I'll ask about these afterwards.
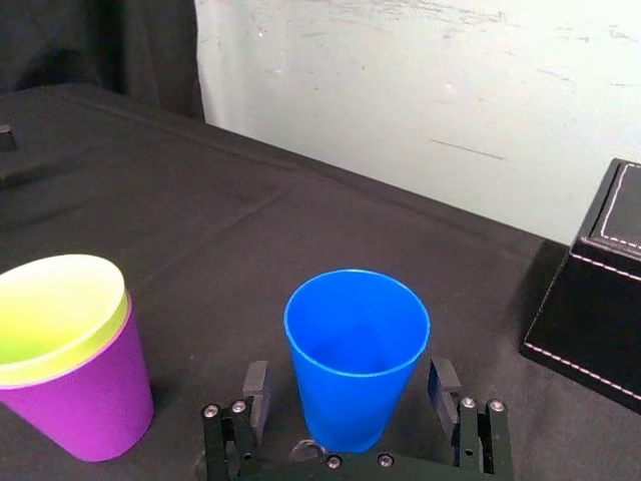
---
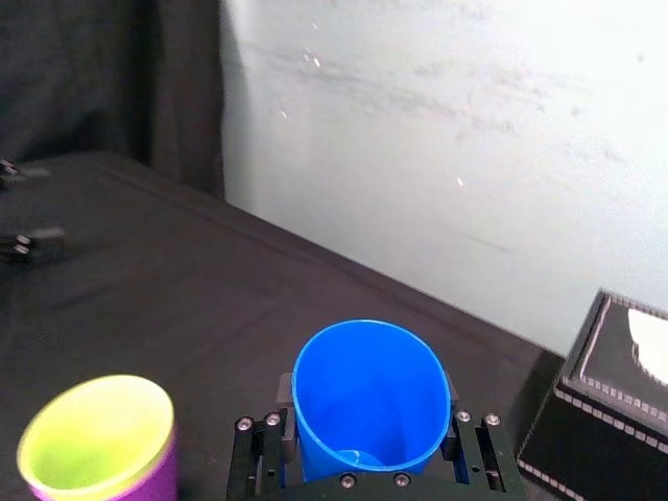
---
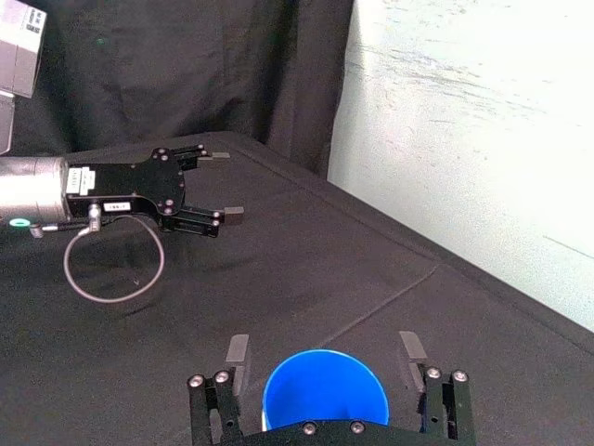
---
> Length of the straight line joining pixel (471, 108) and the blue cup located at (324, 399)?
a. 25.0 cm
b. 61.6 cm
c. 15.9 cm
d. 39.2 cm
b
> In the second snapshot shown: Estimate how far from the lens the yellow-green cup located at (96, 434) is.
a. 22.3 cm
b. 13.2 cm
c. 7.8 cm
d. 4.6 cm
a
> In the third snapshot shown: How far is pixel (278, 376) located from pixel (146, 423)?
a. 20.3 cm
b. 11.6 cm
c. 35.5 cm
b
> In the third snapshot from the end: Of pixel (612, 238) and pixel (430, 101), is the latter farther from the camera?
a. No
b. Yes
b
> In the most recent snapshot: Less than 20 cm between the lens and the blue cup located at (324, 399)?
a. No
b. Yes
a
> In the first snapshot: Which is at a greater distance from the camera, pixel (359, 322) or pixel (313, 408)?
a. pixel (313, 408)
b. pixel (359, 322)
b
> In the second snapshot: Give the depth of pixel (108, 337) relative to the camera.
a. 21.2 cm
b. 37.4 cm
b
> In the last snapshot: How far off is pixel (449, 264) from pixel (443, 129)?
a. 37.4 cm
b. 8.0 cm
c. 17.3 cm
a
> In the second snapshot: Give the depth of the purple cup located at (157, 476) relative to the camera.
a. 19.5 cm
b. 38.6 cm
a
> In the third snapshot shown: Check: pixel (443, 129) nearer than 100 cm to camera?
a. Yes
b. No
a
